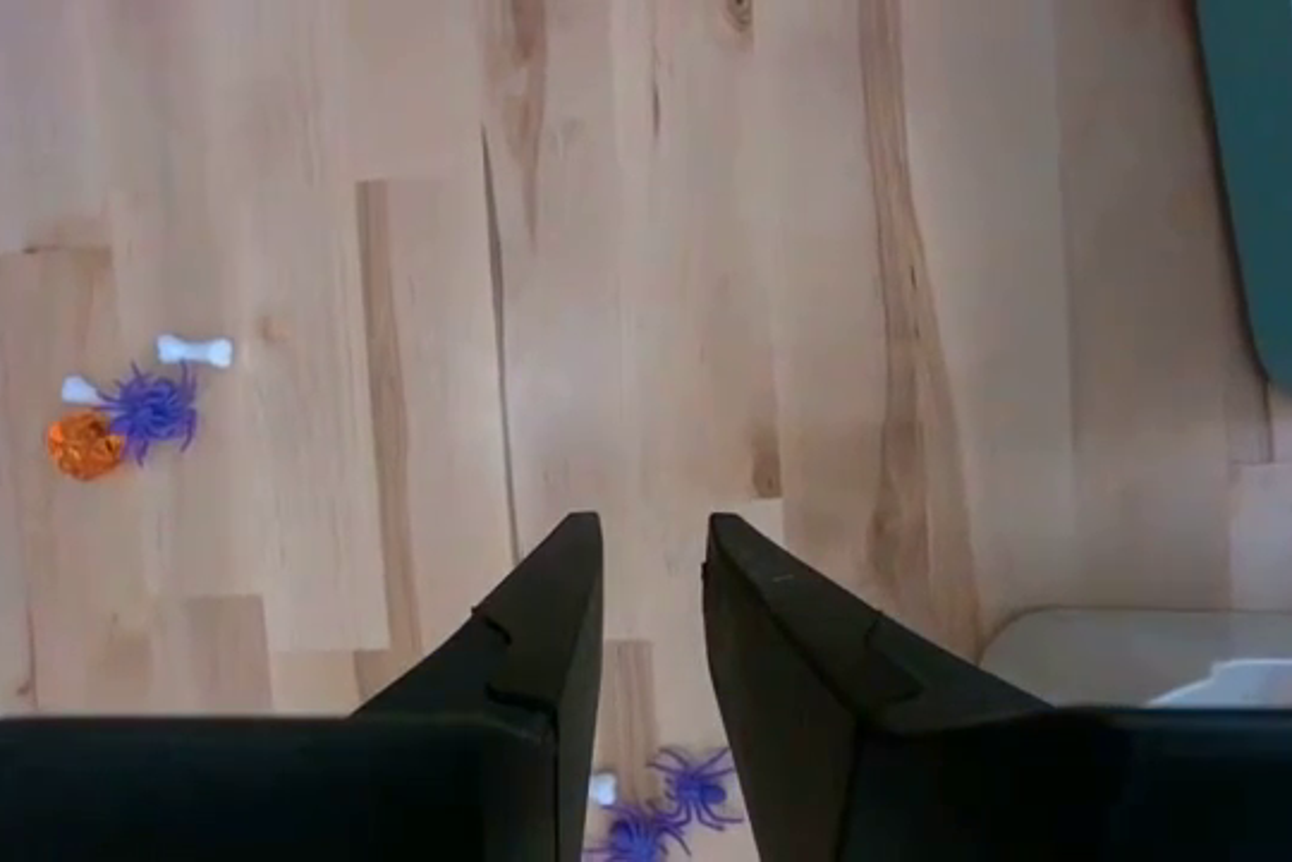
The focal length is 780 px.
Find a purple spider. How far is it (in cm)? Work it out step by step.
Position in the image: (154, 417)
Opposite edges: (111, 415), (195, 410)
Apparent size = √((195 − 111)² + (415 − 410)²) = 84 px
True size ≈ 2.9 cm
Distance = focal length × true size / apparent size = 780 × 2.9 / 84 = 26.9 cm
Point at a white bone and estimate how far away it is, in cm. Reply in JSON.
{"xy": [175, 350], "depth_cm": 25.9}
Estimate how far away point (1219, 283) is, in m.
0.228
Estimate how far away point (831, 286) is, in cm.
23.9
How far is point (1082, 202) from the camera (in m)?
0.231
